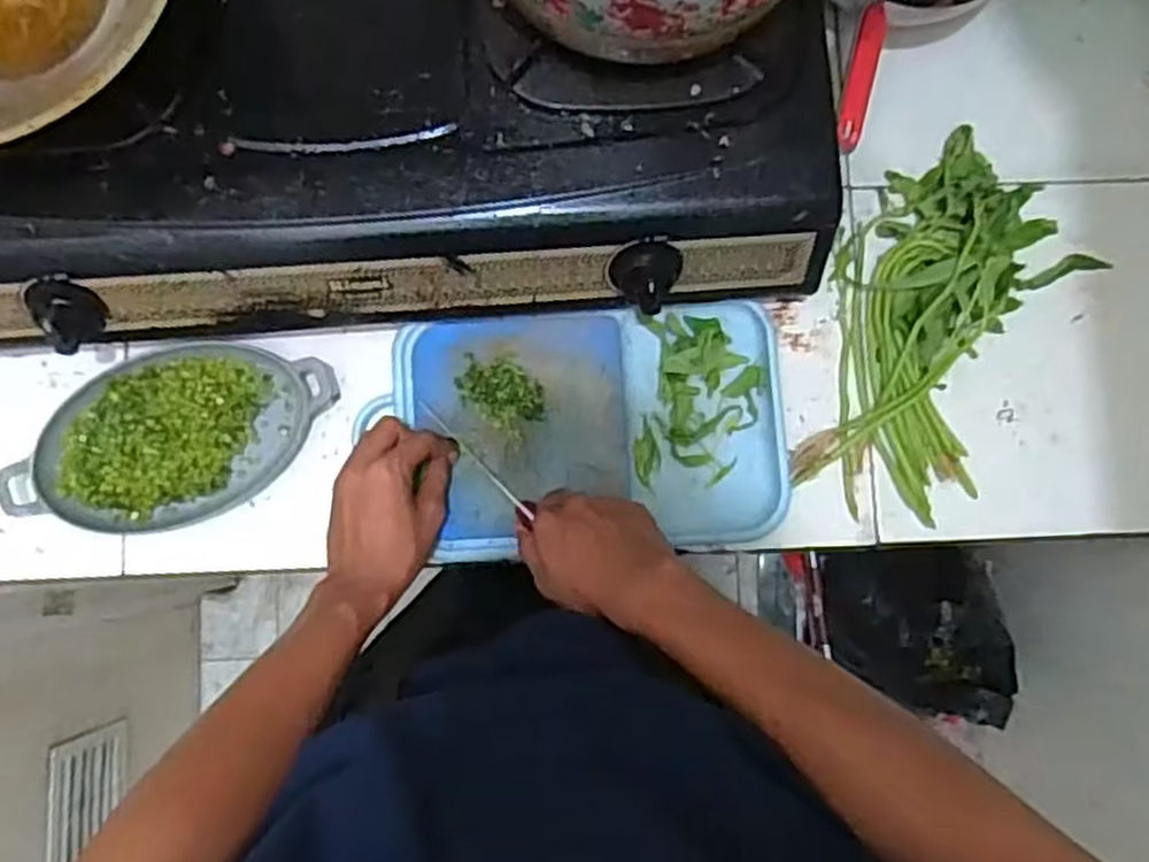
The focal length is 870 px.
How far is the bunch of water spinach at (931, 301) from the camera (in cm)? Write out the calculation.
Edges: (1041, 188), (850, 514)
Real span ≈ 29.8 cm
Span in pixels = √((1041 - 850)² + (514 - 188)²) = 378 px
Distance from the camera = focal length · real span / span in pixels = 870 · 29.8 / 378 = 68.6 cm
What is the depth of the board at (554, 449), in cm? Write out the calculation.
Edges: (355, 439), (782, 412)
Real span ≈ 33.8 cm
Span in pixels = √((782 - 355)² + (439 - 412)²) = 428 px
Distance from the camera = focal length · real span / span in pixels = 870 · 33.8 / 428 = 68.7 cm
